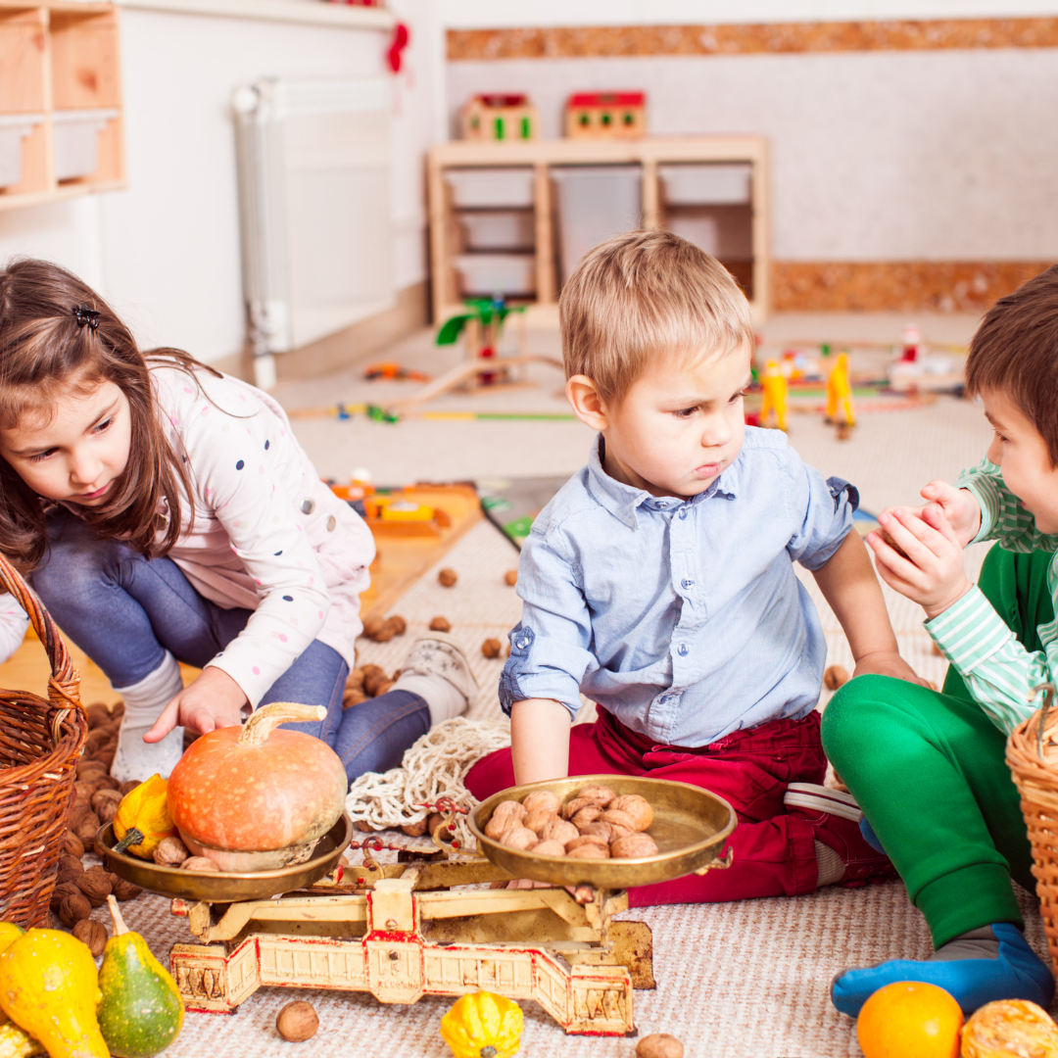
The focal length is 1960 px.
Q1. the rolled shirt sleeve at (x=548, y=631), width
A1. That'd be about 7 cm.

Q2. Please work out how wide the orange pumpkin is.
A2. 13 cm wide.

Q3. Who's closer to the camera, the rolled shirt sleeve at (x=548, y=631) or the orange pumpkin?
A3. Should be the orange pumpkin.

